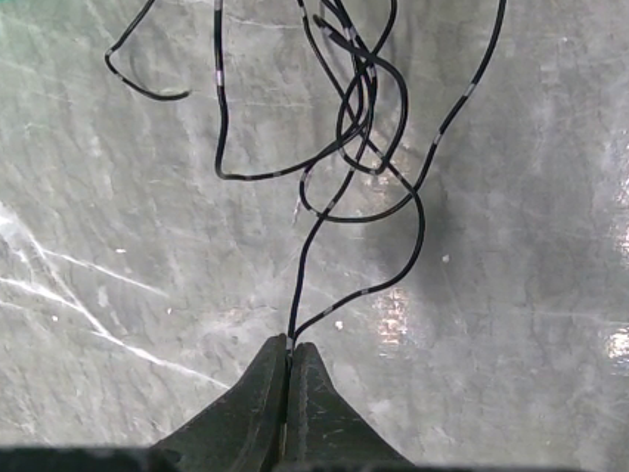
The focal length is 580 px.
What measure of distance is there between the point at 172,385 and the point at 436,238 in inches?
4.89

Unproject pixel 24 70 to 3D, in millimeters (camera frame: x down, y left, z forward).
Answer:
(-60, 106, 216)

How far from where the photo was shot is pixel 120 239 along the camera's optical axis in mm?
222

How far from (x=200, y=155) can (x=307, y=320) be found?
0.069 metres

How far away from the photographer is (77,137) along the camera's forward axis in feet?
0.710

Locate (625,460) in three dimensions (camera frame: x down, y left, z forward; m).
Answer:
(0.074, -0.102, 0.182)

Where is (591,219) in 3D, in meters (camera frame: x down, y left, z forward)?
(-0.005, -0.081, 0.168)

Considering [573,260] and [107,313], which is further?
[107,313]

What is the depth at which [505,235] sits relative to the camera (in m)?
0.177

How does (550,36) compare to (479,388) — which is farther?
(479,388)

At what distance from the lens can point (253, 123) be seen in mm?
193

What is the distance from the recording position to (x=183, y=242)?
0.700 ft

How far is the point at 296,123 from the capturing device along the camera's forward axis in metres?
0.189

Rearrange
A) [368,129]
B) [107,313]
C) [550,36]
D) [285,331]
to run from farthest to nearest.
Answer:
[107,313]
[285,331]
[368,129]
[550,36]

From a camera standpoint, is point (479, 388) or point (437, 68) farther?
point (479, 388)

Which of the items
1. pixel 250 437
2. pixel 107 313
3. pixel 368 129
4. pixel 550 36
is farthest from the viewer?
pixel 107 313

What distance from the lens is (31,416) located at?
0.264m

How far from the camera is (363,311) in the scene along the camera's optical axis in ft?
0.649

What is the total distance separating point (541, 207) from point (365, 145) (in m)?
0.056

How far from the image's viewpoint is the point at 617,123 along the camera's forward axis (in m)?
0.160

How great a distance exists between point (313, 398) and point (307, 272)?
0.102m

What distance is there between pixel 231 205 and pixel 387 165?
0.057m

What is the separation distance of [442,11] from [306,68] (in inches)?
1.70
